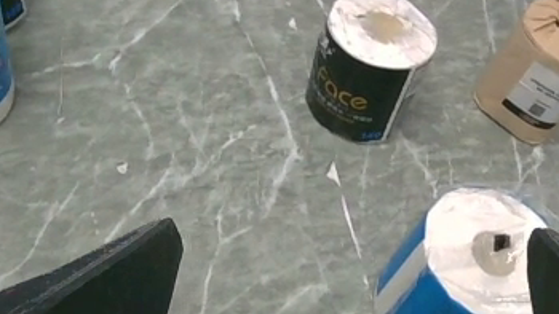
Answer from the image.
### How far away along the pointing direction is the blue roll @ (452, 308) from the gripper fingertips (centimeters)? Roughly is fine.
roughly 10 cm

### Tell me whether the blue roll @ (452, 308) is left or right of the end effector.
right

